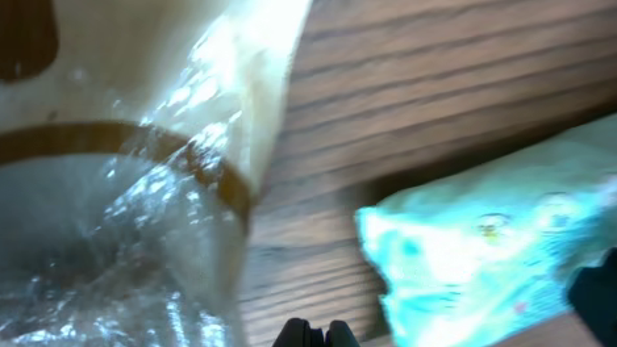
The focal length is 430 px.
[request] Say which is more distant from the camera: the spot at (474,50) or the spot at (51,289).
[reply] The spot at (474,50)
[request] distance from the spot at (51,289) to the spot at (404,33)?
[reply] Approximately 3.5 inches
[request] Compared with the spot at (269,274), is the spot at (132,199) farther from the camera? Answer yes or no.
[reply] No
